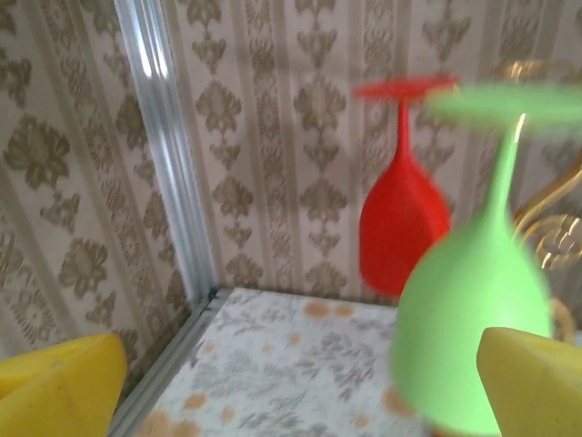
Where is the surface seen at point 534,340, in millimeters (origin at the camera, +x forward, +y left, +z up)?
(81, -56, -28)

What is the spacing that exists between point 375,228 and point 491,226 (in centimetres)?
12.9

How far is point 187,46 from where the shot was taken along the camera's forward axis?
1.511 feet

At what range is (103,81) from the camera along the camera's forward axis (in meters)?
0.411

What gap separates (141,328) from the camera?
50.4 centimetres

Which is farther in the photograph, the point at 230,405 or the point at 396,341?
the point at 230,405

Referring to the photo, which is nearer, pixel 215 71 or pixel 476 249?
pixel 476 249

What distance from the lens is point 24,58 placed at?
0.325 metres

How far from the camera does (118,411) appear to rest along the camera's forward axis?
1.351ft

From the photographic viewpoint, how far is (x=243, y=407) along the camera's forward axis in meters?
0.404

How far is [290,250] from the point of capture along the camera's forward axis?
1.849ft

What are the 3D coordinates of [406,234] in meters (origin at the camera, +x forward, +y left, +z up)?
(0.279, -0.089, -0.012)

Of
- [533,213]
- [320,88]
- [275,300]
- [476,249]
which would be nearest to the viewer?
[476,249]

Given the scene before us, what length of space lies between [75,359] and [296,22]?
0.428 metres

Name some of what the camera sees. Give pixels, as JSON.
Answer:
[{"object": "red glass", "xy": [403, 228]}, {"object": "green glass", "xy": [473, 341]}]

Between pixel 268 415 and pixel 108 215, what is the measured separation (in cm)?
30.3

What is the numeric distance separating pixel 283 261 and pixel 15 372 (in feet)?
1.669

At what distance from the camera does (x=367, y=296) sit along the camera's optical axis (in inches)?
22.06
